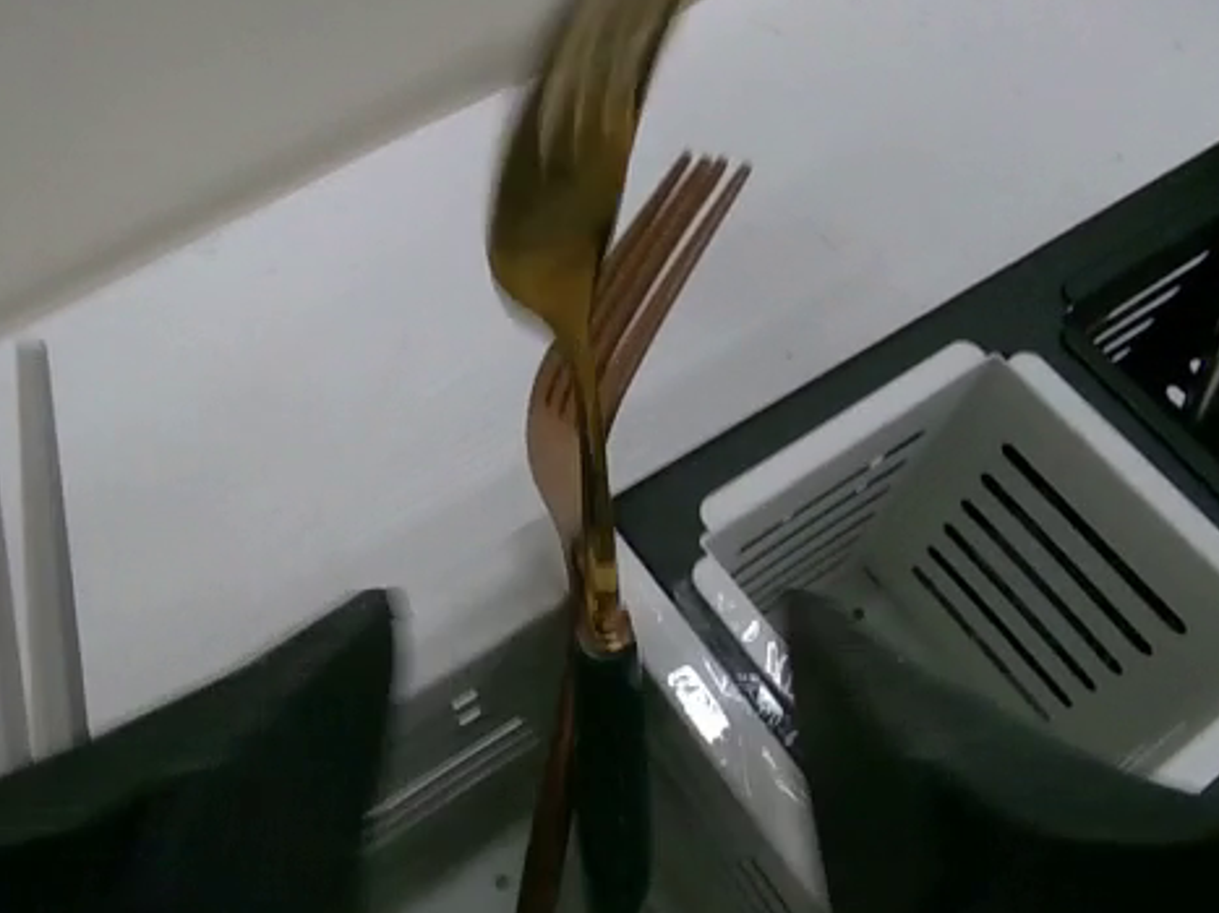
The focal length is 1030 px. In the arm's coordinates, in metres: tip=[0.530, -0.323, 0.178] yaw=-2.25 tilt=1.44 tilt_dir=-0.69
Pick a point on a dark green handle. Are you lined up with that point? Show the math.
Dark green handle: at (612, 760)
Going straight down, the gripper lands at: (582, 636)
Error right in the image ≈ 0.006 m
Error up in the image ≈ -0.012 m
Image right, in the arm's axes = (cos(yaw), sin(yaw)) = (cos(-2.25), sin(-2.25)) = (-0.628, -0.778)
Image up, in the arm's axes = (-sin(yaw), cos(yaw)) = (0.778, -0.628)
Move = error right × image right + error up × image up = 0.006 × (-0.628, -0.778) + (-0.012) × (0.778, -0.628) = (-0.013, 0.003) m
New position = tip + move = (0.530, -0.323) + (-0.013, 0.003) = (0.517, -0.320) m
Distance to move = √((-0.013)² + 0.003²) = 0.013 m
Lined up (within 0.02 m)? 0.013 < 0.02, so yes
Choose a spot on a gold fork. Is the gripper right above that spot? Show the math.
Gold fork: at (635, 290)
Going straight down, the gripper lands at: (582, 636)
Error right in the image ≈ 0.007 m
Error up in the image ≈ 0.041 m
Image right, in the arm's axes = (cos(yaw), sin(yaw)) = (cos(-2.25), sin(-2.25)) = (-0.628, -0.778)
Image up, in the arm's axes = (-sin(yaw), cos(yaw)) = (0.778, -0.628)
Move = error right × image right + error up × image up = 0.007 × (-0.628, -0.778) + 0.041 × (0.778, -0.628) = (0.028, -0.031) m
New position = tip + move = (0.530, -0.323) + (0.028, -0.031) = (0.558, -0.354) m
Distance to move = √(0.028² + (-0.031)²) = 0.042 m
Lined up (within 0.02 m)? 0.042 ≥ 0.02, so no
